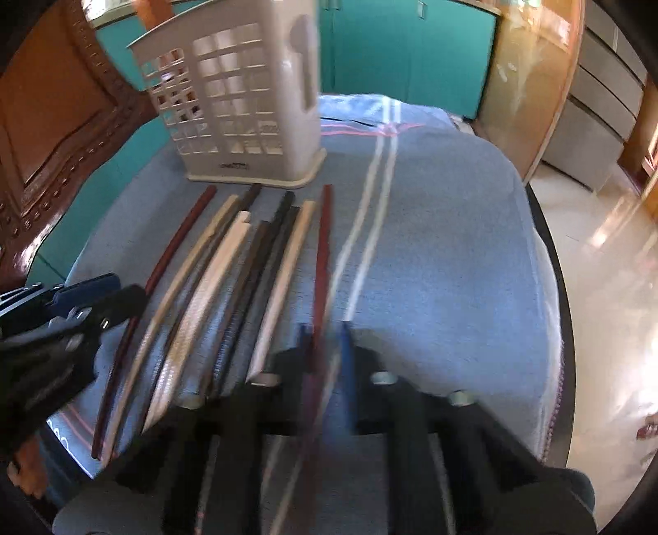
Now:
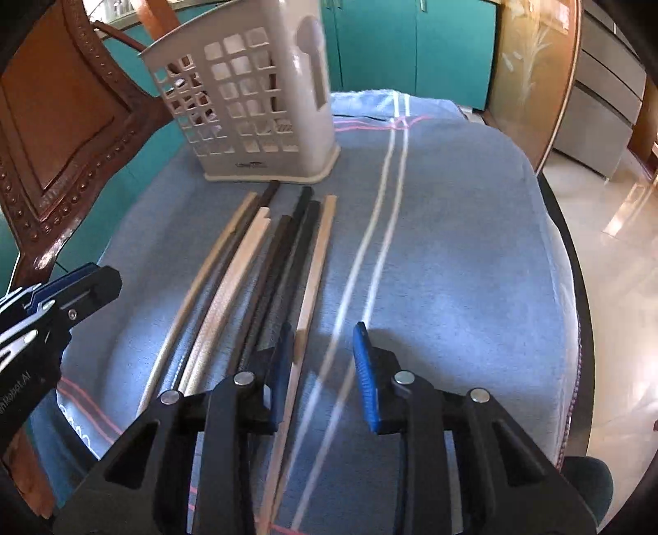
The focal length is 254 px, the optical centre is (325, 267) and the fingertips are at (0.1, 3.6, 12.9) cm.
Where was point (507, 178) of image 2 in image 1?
[495, 190]
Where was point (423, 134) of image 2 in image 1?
[412, 142]
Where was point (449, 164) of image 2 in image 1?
[436, 175]
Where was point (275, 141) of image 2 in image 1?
[259, 143]
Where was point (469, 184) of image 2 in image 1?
[457, 196]
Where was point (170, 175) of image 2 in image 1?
[152, 173]
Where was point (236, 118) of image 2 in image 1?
[221, 117]
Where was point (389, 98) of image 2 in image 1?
[379, 104]
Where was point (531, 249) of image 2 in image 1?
[517, 261]
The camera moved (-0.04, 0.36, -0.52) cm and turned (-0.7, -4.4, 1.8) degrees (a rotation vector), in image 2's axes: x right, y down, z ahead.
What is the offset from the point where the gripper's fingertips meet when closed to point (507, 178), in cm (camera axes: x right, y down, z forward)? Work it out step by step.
In image 1: (495, 190)
Lens distortion: too large to triangulate
Depth ≈ 15.5 cm
Right of the camera ≈ 14.5 cm
Down from the camera ≈ -7.1 cm
From the fingertips = (right, down, depth) - fingertips = (14.5, -7.1, 15.5) - (0.1, 3.6, 12.9) = (14.4, -10.7, 2.6) cm
Between the fingers? no
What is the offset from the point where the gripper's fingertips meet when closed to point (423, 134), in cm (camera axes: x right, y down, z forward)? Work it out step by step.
In image 1: (412, 142)
Lens distortion: too large to triangulate
Depth ≈ 19.8 cm
Right of the camera ≈ 9.0 cm
Down from the camera ≈ -12.2 cm
From the fingertips = (right, down, depth) - fingertips = (9.0, -12.2, 19.8) - (0.1, 3.6, 12.9) = (8.9, -15.8, 6.9) cm
Between the fingers? no
